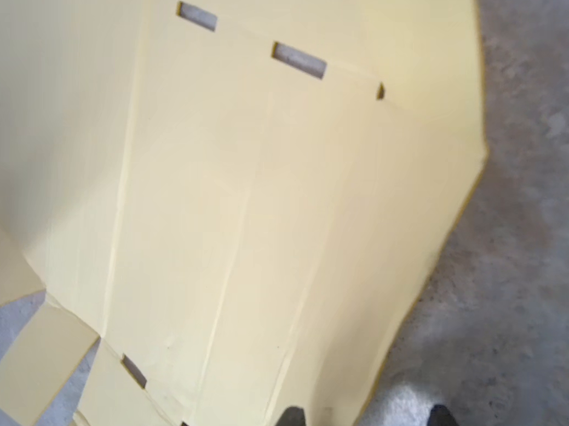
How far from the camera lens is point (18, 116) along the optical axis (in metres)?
0.219

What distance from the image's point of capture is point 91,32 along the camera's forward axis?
166 mm

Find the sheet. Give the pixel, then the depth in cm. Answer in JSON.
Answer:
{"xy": [250, 150], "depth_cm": 11.9}

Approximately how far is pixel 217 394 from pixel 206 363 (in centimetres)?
1.1

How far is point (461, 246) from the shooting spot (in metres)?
0.083

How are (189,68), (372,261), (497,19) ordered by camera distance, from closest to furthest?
(497,19) < (372,261) < (189,68)

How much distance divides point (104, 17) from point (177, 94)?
0.160ft

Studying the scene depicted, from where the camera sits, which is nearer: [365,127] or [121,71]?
[365,127]

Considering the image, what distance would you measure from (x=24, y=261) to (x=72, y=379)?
0.223ft

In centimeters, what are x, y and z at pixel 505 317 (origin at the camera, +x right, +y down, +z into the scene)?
(5.2, 2.3, 7.8)

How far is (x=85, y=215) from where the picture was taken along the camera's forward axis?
0.623ft

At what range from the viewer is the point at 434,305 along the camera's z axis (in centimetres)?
9.0

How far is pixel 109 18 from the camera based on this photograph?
0.157m

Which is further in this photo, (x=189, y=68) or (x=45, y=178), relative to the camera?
(x=45, y=178)

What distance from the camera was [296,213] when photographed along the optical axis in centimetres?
11.0

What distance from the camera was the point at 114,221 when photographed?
17.5 cm

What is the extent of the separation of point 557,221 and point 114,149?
0.527 feet

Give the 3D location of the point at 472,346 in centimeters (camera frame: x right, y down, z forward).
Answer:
(4.7, 3.1, 8.4)
